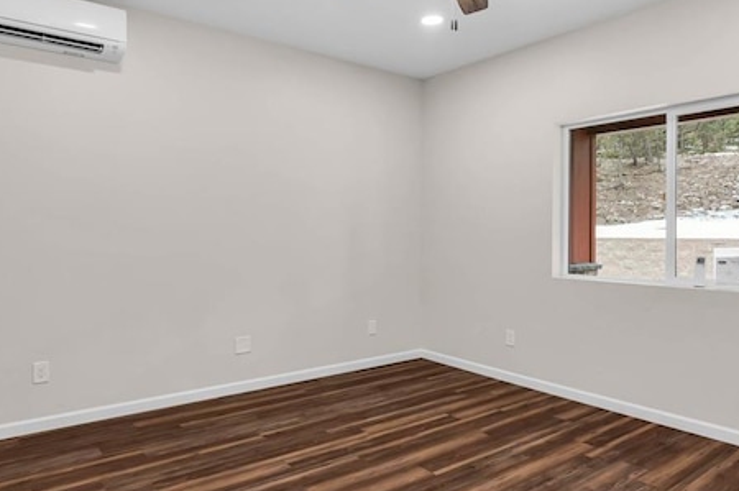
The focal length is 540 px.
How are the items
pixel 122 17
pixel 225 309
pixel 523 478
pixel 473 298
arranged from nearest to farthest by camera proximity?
pixel 523 478, pixel 122 17, pixel 225 309, pixel 473 298

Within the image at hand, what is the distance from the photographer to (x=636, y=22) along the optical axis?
11.8ft

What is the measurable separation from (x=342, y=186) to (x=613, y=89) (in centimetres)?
219

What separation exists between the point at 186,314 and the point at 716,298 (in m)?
3.39

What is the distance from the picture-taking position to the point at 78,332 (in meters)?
3.35

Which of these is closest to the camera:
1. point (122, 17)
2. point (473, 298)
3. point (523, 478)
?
point (523, 478)

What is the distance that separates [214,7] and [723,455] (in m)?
4.04

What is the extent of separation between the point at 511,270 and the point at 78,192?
3211 mm

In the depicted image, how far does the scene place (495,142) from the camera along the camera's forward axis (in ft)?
14.9

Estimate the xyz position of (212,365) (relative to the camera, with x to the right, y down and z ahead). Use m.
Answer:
(-1.14, 0.87, 3.91)

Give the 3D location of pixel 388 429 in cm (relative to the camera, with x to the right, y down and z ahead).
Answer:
(11, 113, 336)

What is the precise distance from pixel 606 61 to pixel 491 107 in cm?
100

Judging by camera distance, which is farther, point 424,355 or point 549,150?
point 424,355

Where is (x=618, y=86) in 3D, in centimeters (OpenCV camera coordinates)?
(170, -109, 371)

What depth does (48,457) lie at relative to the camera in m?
2.88

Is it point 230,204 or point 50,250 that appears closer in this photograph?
point 50,250

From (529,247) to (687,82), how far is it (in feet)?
5.07

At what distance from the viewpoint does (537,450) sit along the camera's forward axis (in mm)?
3073

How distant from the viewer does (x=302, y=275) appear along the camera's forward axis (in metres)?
4.40

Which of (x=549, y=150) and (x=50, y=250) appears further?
(x=549, y=150)

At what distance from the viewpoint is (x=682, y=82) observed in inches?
133

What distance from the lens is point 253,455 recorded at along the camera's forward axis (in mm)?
2949

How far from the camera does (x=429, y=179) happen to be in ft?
16.8
